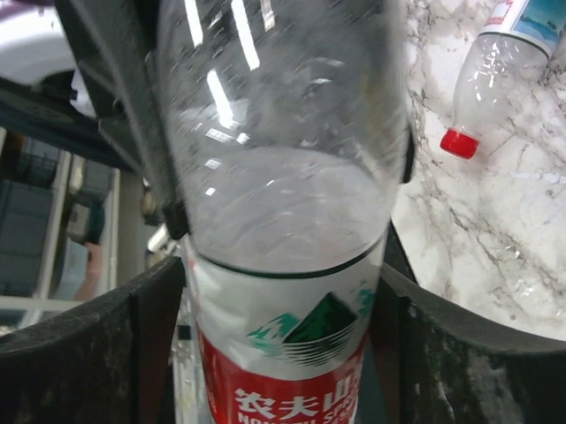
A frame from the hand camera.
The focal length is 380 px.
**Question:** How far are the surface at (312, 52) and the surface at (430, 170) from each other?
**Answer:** 0.382 meters

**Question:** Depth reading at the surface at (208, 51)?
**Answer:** 0.069 meters

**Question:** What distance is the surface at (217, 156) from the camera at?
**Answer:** 0.074 meters

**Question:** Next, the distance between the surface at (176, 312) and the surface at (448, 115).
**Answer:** 0.375 meters

